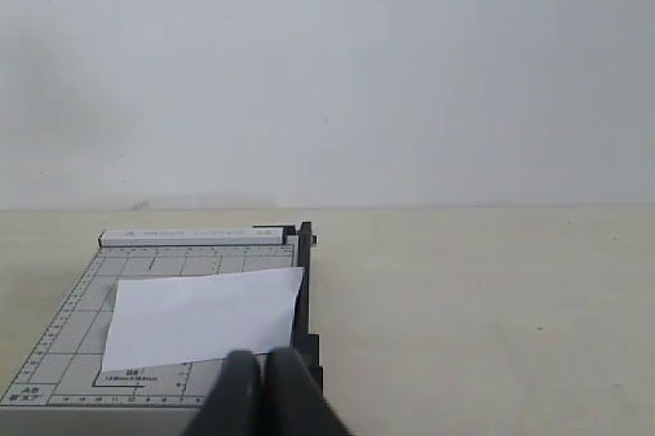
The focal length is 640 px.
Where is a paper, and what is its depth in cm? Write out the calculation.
Pixel: (171, 321)
Edge pixels: (109, 326), (294, 312)
Apparent size = sqrt((294 - 109)^2 + (326 - 312)^2) = 186 px
Actual size: about 13.1 cm
Depth = focal length * actual size / apparent size = 640 * 13.1 / 186 = 45.1 cm
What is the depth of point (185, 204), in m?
0.72
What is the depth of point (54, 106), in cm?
67.9
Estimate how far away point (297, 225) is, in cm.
66.7
